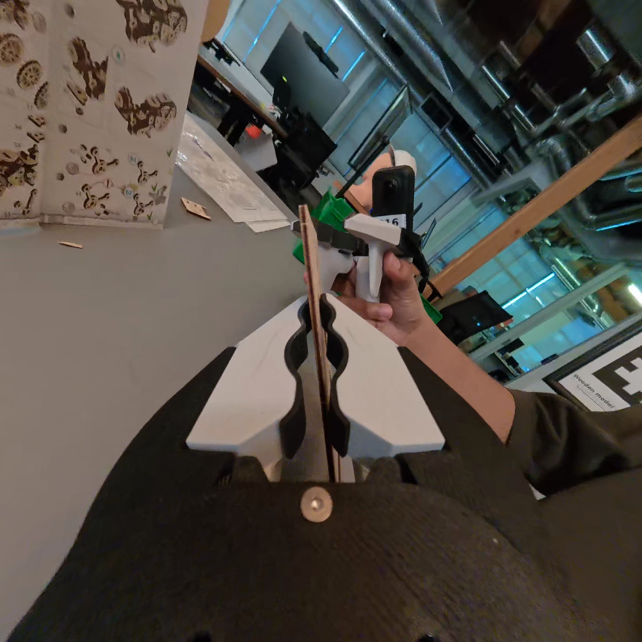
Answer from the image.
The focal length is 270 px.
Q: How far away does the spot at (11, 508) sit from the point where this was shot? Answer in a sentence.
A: In this image, the depth of the spot at (11, 508) is roughly 8.6 centimetres.
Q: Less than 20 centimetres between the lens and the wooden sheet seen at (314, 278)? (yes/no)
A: Yes
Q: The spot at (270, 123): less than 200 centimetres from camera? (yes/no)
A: No
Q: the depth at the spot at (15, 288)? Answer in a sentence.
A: The camera sees the spot at (15, 288) at a depth of 12.6 centimetres.
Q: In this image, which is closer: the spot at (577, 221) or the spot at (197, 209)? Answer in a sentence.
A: The nearer to the camera, of the spot at (577, 221) and the spot at (197, 209), is the spot at (197, 209).
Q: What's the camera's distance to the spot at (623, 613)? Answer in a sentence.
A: The range from the camera to the spot at (623, 613) is 19.1 centimetres.
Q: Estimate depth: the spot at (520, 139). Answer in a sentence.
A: The spot at (520, 139) appears at a camera distance of 365.5 centimetres.
